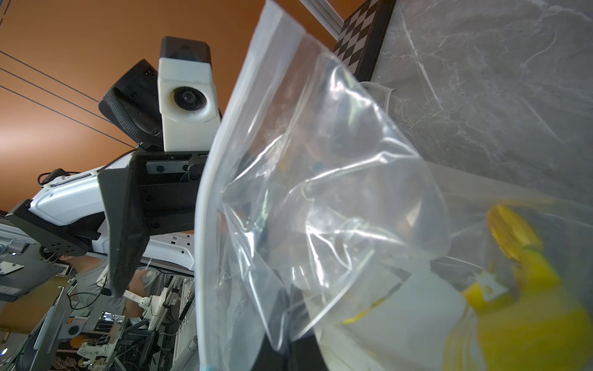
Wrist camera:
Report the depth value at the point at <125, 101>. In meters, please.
0.212 meters.
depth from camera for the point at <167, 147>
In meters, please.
0.180 meters.
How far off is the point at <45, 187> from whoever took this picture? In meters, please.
0.300 meters.
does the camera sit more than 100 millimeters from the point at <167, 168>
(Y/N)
Y.
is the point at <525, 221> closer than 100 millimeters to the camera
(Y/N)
N.
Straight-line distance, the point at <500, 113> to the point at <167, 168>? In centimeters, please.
36.3 centimeters.
